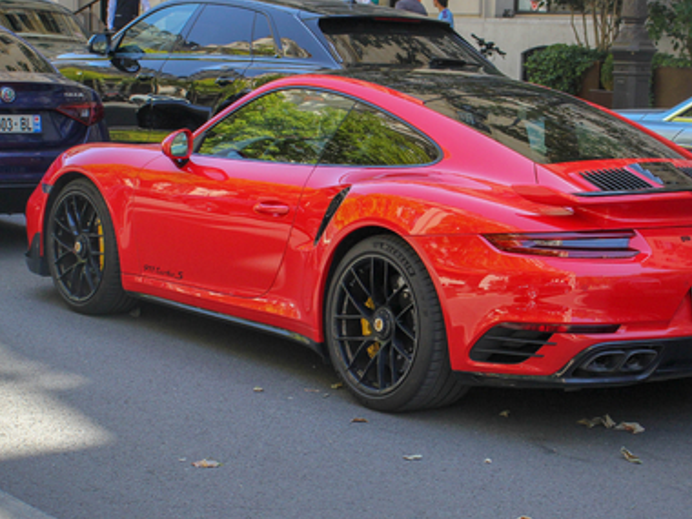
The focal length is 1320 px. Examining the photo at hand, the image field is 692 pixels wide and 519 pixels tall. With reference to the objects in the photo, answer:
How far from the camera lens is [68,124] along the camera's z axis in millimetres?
9168

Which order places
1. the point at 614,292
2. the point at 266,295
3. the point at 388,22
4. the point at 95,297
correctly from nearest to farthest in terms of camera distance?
the point at 614,292
the point at 266,295
the point at 95,297
the point at 388,22

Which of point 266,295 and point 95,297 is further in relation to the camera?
point 95,297

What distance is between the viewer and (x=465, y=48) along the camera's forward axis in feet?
32.1

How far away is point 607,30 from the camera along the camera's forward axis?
714 inches

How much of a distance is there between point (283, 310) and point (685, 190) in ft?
5.94

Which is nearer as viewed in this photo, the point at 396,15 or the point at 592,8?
the point at 396,15

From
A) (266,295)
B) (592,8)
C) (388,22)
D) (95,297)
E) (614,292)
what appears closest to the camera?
(614,292)

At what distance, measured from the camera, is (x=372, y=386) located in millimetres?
5315

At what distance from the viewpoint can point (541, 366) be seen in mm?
4775

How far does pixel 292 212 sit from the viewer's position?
5669 millimetres

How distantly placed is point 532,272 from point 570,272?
0.14 metres

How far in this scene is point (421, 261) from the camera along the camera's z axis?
5.06 meters

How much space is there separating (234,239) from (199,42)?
15.7 feet

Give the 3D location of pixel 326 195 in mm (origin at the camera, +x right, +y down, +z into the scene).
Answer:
(-79, -266, 5535)

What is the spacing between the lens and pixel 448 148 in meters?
5.26

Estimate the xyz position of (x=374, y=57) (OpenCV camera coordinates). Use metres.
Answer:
(0.20, -1.42, 9.31)

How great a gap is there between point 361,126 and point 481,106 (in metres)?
0.52

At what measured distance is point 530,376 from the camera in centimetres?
480

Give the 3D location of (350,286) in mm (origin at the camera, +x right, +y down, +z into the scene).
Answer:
(19, 111, 5386)

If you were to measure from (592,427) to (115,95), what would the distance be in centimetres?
709

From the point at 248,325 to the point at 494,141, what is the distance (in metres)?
1.48

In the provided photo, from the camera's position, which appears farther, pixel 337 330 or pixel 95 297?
pixel 95 297
